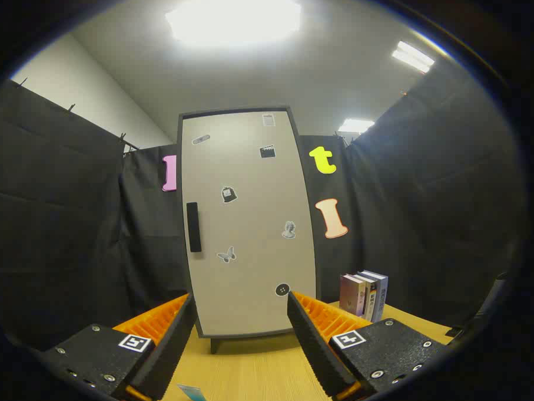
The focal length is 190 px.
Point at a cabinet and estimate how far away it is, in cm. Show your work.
Position in the image: (247, 224)
Endpoints: (186, 229), (309, 216)
Apparent size = sqrt((309 - 186)^2 + (229 - 216)^2) = 124 px
True size: about 34.0 cm
Depth = focal length * true size / apparent size = 190 * 34.0 / 124 = 52.1 cm
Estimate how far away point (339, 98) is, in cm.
205.3
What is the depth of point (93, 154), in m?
1.04
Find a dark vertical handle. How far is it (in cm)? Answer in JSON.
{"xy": [193, 226], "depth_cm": 49.8}
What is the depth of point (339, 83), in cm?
174.8
